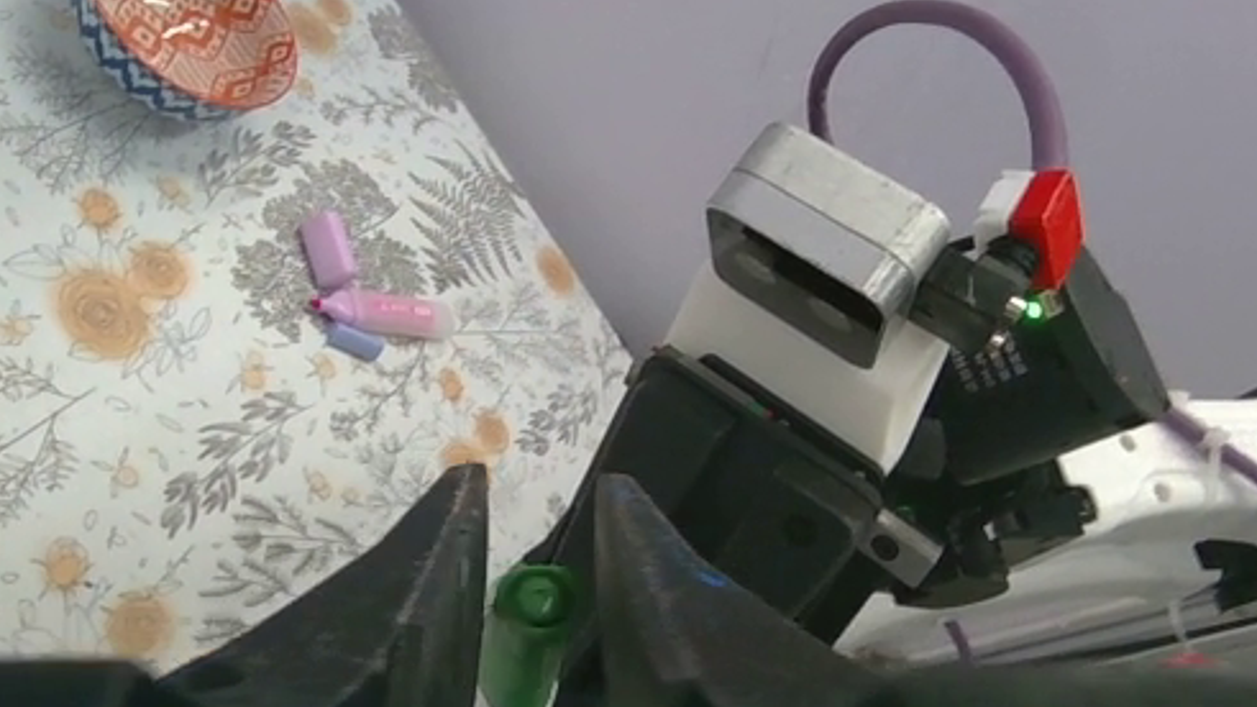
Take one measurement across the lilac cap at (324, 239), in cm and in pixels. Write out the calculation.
True size ≈ 4.4 cm
Edge pixels: (317, 213), (339, 287)
Apparent size = √((339 − 317)² + (287 − 213)²) = 77 px
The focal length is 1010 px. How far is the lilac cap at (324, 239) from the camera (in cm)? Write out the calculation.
Distance = focal length × true size ÷ apparent size = 1010 × 4.4 ÷ 77 = 57.7 cm
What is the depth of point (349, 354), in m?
0.550
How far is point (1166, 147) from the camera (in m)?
0.615
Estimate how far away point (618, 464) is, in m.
0.223
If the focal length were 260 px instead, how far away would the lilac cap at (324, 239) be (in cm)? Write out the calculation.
Distance = focal length × true size ÷ apparent size = 260 × 4.4 ÷ 77 = 14.9 cm
